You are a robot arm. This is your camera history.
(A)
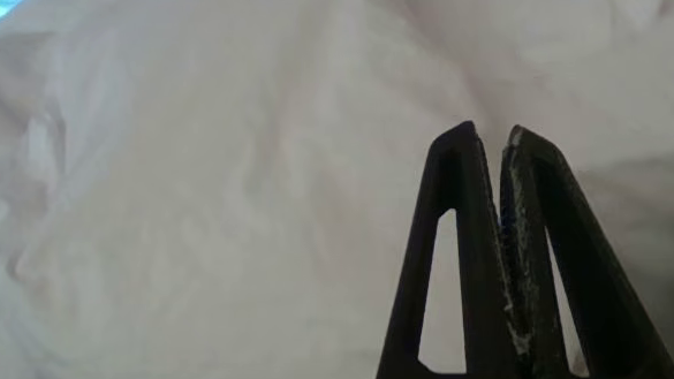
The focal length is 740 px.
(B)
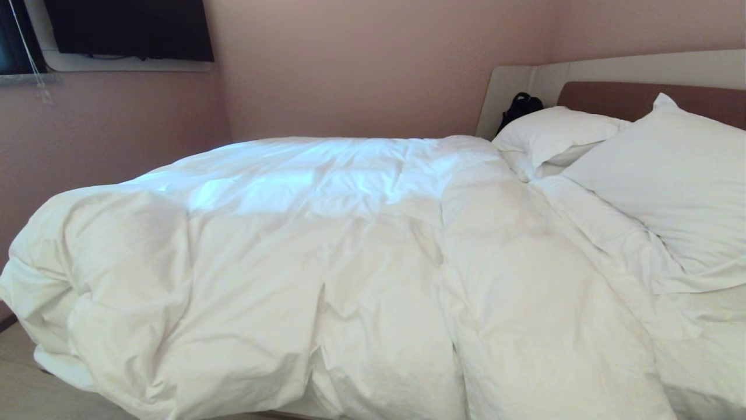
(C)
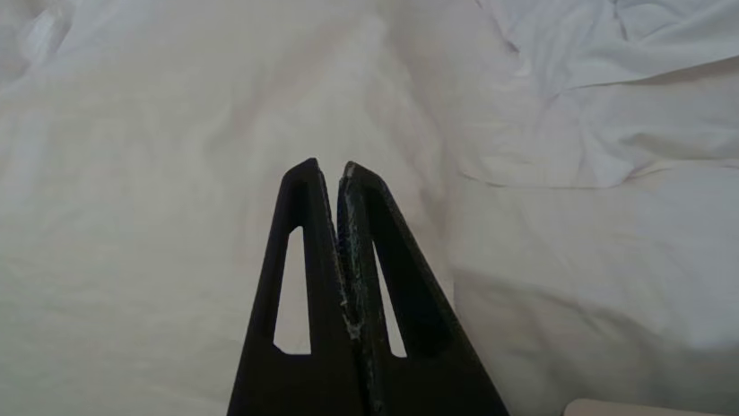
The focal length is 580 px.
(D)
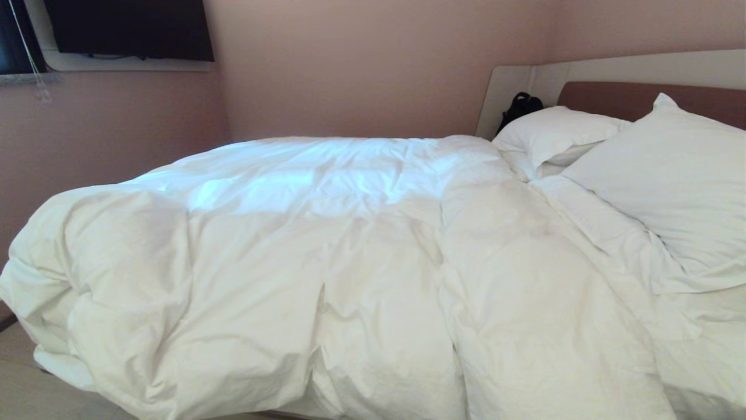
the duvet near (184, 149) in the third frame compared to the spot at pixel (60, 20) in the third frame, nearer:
The duvet near (184, 149) in the third frame
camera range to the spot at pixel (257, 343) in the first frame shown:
0.430m
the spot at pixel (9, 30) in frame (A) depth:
0.834m
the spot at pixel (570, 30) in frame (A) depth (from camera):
0.521m
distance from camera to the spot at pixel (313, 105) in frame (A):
0.477m
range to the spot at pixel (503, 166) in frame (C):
0.460m
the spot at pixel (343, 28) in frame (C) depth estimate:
0.421m
